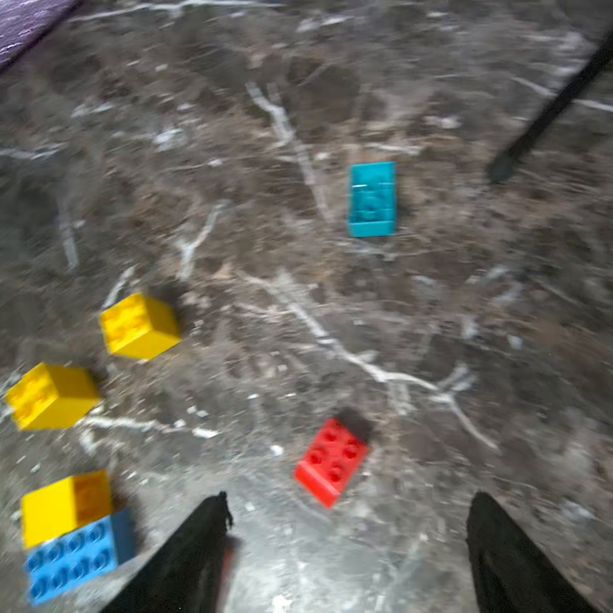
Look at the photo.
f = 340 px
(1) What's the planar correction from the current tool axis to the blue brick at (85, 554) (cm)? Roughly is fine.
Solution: Go 18 cm to the left and 15 cm down.
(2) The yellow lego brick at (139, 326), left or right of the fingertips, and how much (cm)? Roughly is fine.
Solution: 15 cm to the left or so.
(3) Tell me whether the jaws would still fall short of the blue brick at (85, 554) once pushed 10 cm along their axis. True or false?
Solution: false
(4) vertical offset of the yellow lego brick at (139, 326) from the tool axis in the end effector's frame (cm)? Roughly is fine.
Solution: The gripper's vertical error to the yellow lego brick at (139, 326), expressed in its own frame, is 3 cm down.
